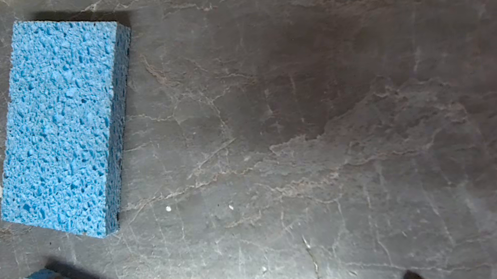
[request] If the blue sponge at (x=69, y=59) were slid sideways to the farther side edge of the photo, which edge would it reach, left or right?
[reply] Right
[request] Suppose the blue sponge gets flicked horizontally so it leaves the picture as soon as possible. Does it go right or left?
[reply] Left
